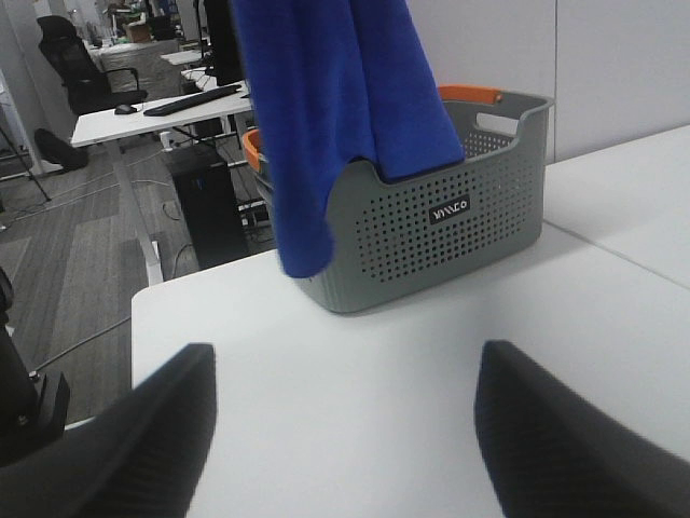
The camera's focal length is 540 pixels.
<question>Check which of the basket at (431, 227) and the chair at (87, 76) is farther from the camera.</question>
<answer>the chair</answer>
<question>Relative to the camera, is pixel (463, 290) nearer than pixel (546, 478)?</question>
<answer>no</answer>
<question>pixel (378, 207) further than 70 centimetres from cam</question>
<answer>no</answer>
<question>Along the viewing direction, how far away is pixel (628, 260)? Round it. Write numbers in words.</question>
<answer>sixty-three centimetres</answer>
